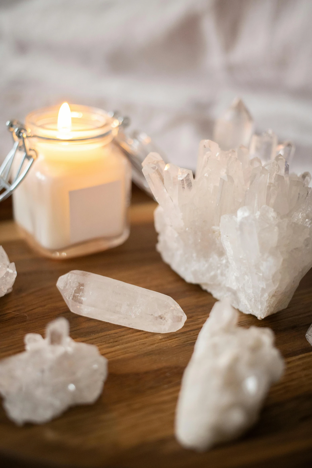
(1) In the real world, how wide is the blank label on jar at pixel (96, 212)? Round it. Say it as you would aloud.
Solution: Four centimetres
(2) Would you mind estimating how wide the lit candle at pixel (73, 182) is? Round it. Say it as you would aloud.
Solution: Six centimetres
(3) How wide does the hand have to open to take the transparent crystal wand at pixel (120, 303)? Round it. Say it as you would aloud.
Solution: Two centimetres
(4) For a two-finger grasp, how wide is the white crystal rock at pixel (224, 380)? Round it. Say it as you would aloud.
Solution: Three centimetres
